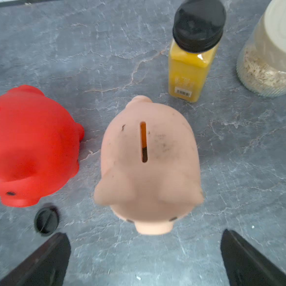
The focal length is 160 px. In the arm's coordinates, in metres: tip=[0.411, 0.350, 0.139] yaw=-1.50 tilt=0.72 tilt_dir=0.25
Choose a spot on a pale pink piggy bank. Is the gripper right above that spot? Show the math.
Pale pink piggy bank: at (147, 167)
Where the gripper would land: (151, 229)
Error right in the image ≈ -0.001 m
Error up in the image ≈ 0.041 m
Image right, in the arm's axes = (cos(yaw), sin(yaw)) = (cos(-1.50), sin(-1.50)) = (0.071, -0.997)
Image up, in the arm's axes = (-sin(yaw), cos(yaw)) = (0.997, 0.071)
Move = error right × image right + error up × image up = -0.001 × (0.071, -0.997) + 0.041 × (0.997, 0.071) = (0.041, 0.004) m
New position = tip + move = (0.411, 0.350) + (0.041, 0.004) = (0.452, 0.354) m
Length of the move = √(0.041² + 0.004²) = 0.041 m
Lined up (within 0.02 m)? 0.041 ≥ 0.02, so no
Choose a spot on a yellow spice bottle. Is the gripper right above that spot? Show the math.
Yellow spice bottle: at (191, 69)
Where the gripper would land: (151, 229)
Error right in the image ≈ 0.039 m
Error up in the image ≈ 0.137 m
Image right, in the arm's axes = (cos(yaw), sin(yaw)) = (cos(-1.50), sin(-1.50)) = (0.071, -0.997)
Image up, in the arm's axes = (-sin(yaw), cos(yaw)) = (0.997, 0.071)
Move = error right × image right + error up × image up = 0.039 × (0.071, -0.997) + 0.137 × (0.997, 0.071) = (0.139, -0.029) m
New position = tip + move = (0.411, 0.350) + (0.139, -0.029) = (0.550, 0.321) m
Length of the move = √(0.139² + (-0.029)²) = 0.142 m
Lined up (within 0.02 m)? 0.142 ≥ 0.02, so no
